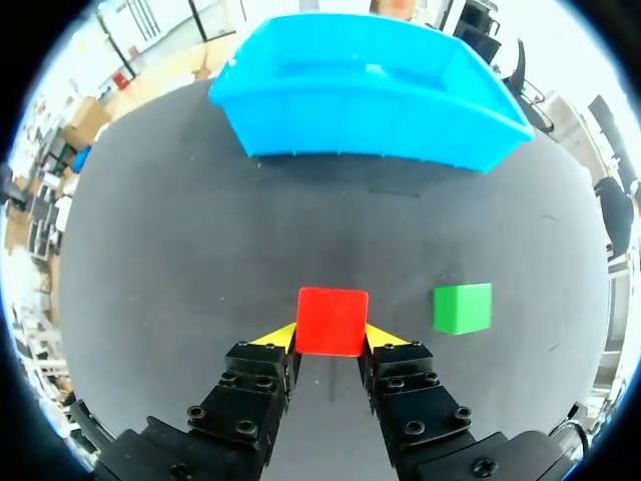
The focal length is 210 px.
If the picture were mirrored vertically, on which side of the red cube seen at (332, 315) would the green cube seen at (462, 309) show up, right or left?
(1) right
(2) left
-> 1
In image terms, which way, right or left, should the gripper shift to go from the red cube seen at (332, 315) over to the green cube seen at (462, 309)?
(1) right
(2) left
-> 1
